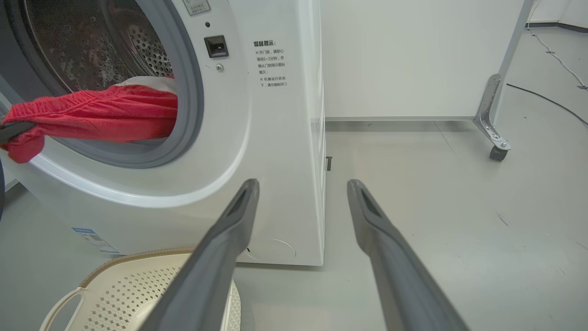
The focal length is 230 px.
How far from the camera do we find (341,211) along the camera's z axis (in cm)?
61.6

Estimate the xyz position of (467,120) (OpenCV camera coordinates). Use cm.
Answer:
(61.7, -21.6, 77.9)

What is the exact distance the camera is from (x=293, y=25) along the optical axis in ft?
0.676

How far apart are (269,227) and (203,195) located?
12.5 centimetres

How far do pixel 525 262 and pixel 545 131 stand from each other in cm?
65.2

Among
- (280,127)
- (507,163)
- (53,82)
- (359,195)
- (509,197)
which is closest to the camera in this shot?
(359,195)

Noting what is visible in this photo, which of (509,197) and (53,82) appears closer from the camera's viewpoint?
(53,82)

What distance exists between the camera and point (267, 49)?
0.219 metres

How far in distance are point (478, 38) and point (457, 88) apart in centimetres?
14.5

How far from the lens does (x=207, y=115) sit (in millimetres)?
290

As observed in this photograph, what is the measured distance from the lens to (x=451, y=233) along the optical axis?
526mm

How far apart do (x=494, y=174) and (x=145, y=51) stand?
41.61 inches

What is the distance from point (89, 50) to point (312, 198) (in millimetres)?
650

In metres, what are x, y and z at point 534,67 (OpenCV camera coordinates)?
(1.393, -0.657, 1.219)

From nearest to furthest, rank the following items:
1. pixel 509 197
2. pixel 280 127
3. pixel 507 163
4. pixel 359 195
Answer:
pixel 359 195 < pixel 280 127 < pixel 509 197 < pixel 507 163

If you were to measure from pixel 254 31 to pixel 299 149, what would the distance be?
13.4 cm

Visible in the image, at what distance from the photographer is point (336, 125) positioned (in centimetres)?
98.4

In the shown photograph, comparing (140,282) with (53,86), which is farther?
(140,282)

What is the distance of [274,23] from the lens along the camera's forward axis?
8.07 inches

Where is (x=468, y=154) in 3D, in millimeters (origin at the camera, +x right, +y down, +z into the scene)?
(581, -88, 732)

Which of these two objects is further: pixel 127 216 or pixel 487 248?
pixel 487 248

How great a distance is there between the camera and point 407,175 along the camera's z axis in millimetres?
696

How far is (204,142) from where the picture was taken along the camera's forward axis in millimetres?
316
